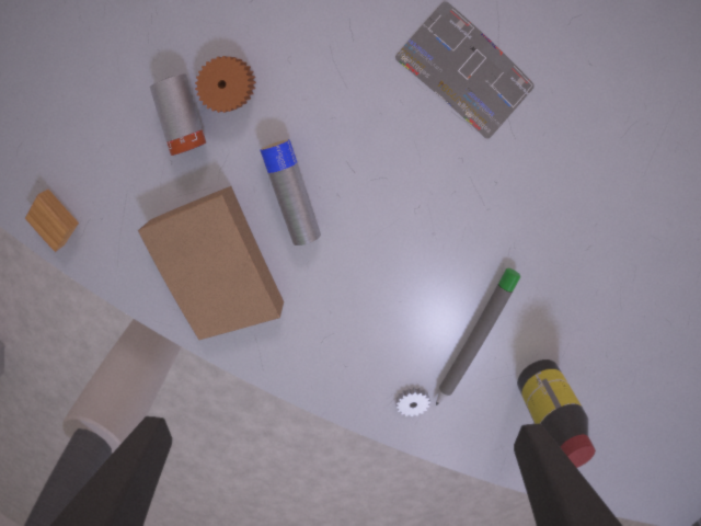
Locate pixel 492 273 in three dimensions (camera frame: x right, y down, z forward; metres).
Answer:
(0.112, 0.008, 0.311)

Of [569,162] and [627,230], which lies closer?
[569,162]

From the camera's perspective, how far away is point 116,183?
10.84 inches

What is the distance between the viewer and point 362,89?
0.251 meters

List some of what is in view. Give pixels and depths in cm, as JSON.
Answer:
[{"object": "box", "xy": [213, 265], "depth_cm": 27.9}, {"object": "battery", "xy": [290, 192], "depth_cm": 26.1}, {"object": "card", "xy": [466, 69], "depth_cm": 24.3}, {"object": "gear", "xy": [216, 83], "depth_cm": 23.1}, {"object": "marker", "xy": [479, 333], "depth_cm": 32.1}, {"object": "bottle", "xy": [556, 409], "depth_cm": 29.7}]

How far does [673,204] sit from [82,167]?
0.498 metres

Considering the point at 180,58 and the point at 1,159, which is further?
the point at 1,159

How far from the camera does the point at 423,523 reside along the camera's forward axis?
1950 millimetres

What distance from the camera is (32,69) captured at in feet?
0.755

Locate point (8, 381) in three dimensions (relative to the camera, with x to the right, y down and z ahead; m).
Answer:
(-1.756, 0.609, 1.521)

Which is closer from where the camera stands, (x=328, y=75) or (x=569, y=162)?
(x=328, y=75)

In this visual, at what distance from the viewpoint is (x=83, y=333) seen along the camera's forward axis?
136.6 centimetres

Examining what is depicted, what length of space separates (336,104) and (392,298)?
0.502ft

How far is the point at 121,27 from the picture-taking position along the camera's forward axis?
0.224m

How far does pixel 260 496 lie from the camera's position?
5.945ft

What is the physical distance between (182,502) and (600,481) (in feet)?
7.133

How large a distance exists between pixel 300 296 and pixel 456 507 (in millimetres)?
2118

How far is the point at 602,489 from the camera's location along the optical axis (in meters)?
0.479
